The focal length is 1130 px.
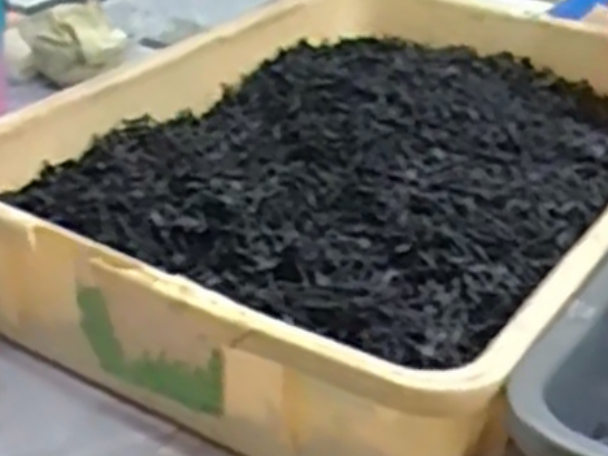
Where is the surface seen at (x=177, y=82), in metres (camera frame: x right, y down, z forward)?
(-0.090, -0.103, 0.796)

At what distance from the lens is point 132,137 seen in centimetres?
74.0

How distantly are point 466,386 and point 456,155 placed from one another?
294mm

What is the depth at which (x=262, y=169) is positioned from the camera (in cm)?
72.5

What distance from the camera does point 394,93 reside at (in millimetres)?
801

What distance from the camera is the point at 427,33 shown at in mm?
956

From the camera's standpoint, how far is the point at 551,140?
2.528 ft

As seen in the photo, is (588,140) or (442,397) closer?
(442,397)

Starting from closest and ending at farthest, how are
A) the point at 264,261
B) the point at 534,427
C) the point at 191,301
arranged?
the point at 534,427, the point at 191,301, the point at 264,261

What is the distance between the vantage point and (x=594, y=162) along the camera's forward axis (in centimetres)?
75.3

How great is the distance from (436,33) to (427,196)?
295 millimetres

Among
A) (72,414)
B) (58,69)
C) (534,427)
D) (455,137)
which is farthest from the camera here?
(58,69)

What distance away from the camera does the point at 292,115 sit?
79.3 centimetres

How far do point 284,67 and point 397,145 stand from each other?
164 millimetres

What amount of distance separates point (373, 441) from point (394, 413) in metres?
0.029

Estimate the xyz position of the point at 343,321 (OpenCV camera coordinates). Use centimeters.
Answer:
(2.1, 5.0, 61.3)

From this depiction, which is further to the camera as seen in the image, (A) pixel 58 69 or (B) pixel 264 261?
(A) pixel 58 69

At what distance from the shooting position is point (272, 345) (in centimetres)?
49.9

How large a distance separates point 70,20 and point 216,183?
34.5cm

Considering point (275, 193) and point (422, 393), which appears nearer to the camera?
point (422, 393)

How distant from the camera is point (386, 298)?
0.627 m

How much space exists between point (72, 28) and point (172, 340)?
0.467 metres

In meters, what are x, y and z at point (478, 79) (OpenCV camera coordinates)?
(0.141, -0.120, 0.911)
